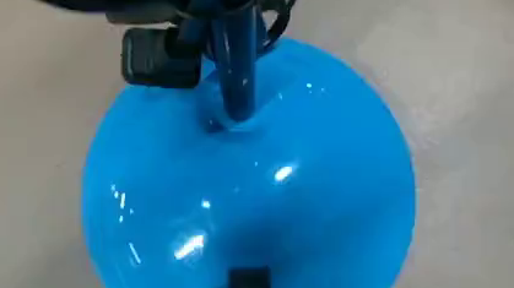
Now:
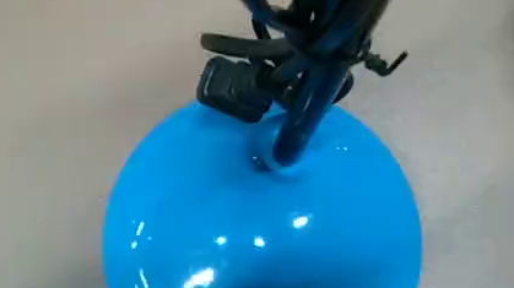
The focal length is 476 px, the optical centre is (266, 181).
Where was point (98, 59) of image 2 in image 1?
[30, 22]
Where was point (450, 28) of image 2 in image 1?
out of view
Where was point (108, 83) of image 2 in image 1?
[45, 47]
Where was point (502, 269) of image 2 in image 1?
[488, 180]
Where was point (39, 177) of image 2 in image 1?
out of view
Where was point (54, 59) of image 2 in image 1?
out of view
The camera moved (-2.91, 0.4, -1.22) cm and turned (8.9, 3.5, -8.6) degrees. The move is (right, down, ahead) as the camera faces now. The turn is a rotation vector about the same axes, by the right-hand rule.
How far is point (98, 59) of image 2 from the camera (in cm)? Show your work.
In image 1: (30, 22)
Lens distortion: small
Corrected for the turn = (30, 22) rotated by (-8.9, -3.5, 8.6) degrees = (25, 62)
Shift in x = 25 − 98 = -73 px
Pixels from centre = 25 − 266 = -241 px
Depth = (focal length × move right − pixels from centre × move ahead) / shift = (476 × (-2.91) − (-241) × (-1.22)) / (-73) = (-1385.16 − 294.02) / (-73) = -1679.18 / (-73) = 23.0 cm
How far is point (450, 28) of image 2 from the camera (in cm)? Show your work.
In image 1: out of view, so can't triangulate
Depth ≈ 24.6 cm
